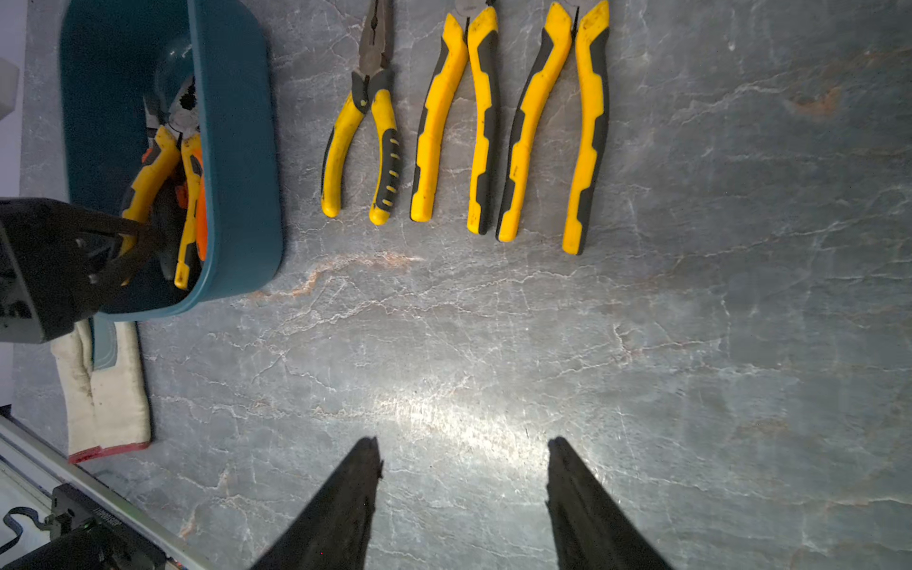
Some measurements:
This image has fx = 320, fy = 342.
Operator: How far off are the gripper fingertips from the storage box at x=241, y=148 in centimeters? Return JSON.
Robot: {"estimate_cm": 24.3}
